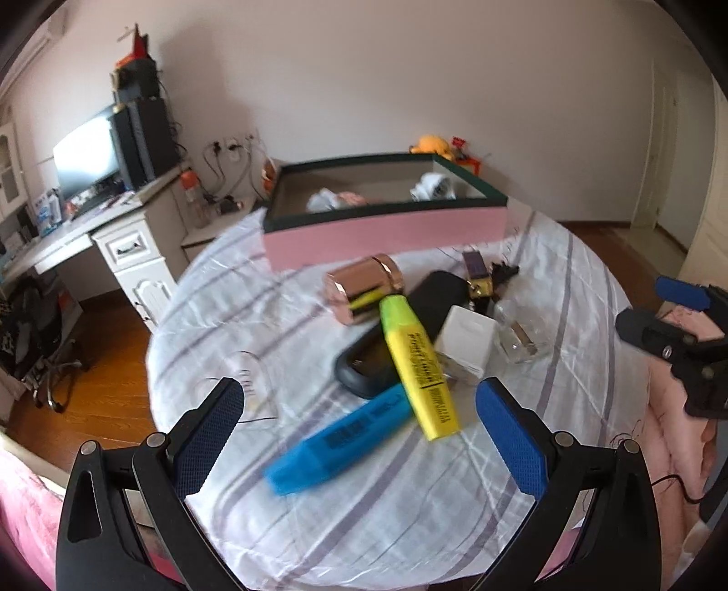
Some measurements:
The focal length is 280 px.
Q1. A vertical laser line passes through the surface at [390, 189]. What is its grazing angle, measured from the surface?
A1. 88 degrees

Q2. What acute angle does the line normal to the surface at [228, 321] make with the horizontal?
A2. 90 degrees

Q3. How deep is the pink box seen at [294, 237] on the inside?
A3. 50 millimeters

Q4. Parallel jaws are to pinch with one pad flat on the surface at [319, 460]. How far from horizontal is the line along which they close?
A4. 70 degrees

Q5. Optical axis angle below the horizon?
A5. 41 degrees

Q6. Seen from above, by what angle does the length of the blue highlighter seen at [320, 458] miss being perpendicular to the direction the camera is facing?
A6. 39 degrees

